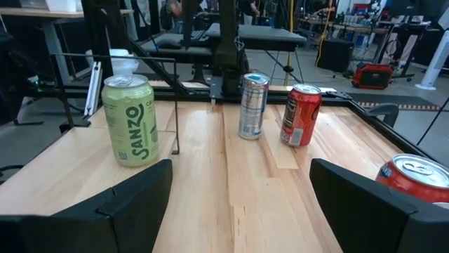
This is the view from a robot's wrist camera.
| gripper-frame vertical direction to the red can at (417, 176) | down |
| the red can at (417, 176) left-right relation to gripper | right |
